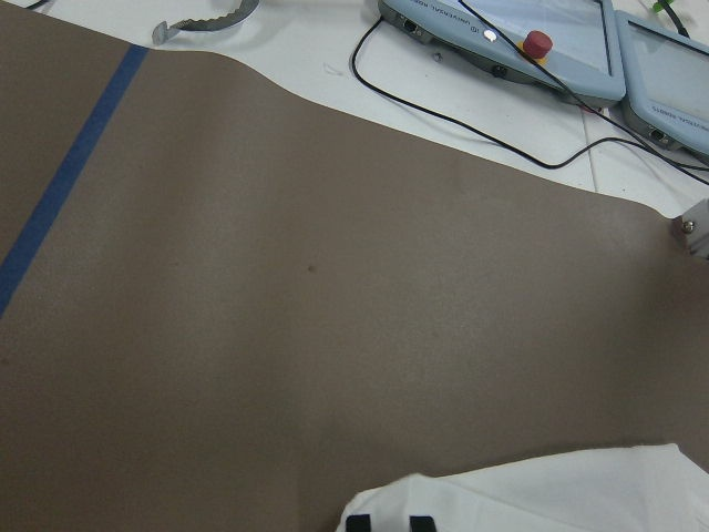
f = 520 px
Query: For pixel (478, 406) and pixel (452, 513), which is farther from the camera?
Result: pixel (478, 406)
Query: Does pixel (327, 269) fall at a range of less than 20 in from the camera?
Result: yes
Query: What's the distance from my viewpoint to pixel (280, 340), in inches?
Result: 9.1 in
Query: Please verify whether the lens is less than 10 in from pixel (399, 123).
Result: no
Query: Given pixel (285, 321) and pixel (109, 469), return the one farther from the camera.
Result: pixel (285, 321)
